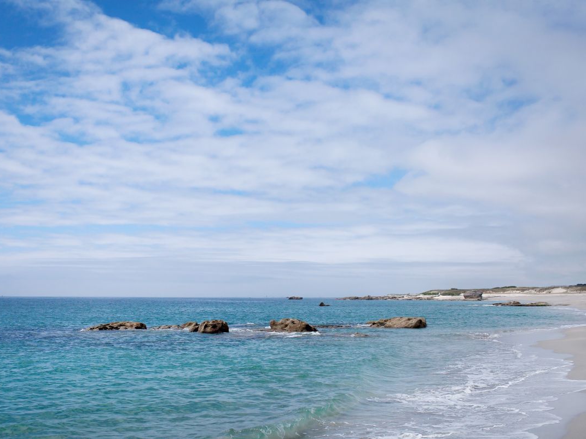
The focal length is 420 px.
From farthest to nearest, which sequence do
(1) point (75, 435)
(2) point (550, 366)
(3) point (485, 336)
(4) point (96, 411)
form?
(3) point (485, 336), (2) point (550, 366), (4) point (96, 411), (1) point (75, 435)

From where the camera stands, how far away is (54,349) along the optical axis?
103 ft

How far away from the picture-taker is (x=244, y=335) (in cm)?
4284

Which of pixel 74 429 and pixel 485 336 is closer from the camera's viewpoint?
pixel 74 429

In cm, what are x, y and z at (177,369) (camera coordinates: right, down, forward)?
(-648, 846, 2325)

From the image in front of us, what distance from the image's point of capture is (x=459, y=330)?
162ft

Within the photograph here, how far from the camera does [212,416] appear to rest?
47.7 ft

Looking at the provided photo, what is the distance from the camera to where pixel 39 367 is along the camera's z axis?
2377cm

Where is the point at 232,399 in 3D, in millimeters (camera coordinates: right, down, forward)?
(-2462, 7282, 16838)

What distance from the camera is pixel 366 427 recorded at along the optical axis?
13.3 meters

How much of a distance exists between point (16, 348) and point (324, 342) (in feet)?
81.4

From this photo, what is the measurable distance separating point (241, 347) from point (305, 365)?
9.83 m

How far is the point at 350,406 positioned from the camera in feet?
52.7

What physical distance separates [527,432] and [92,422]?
13352mm

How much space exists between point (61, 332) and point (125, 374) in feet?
98.1

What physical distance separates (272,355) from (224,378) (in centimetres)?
813

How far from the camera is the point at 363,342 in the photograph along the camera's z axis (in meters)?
36.9

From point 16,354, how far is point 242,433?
80.2 ft

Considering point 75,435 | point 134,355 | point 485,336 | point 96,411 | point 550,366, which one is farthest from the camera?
point 485,336

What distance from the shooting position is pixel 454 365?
25.1 meters

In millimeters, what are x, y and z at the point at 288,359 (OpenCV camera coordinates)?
(-341, 9058, 27043)

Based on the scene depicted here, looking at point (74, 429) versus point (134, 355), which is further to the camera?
point (134, 355)

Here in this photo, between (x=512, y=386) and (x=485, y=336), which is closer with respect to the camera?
(x=512, y=386)
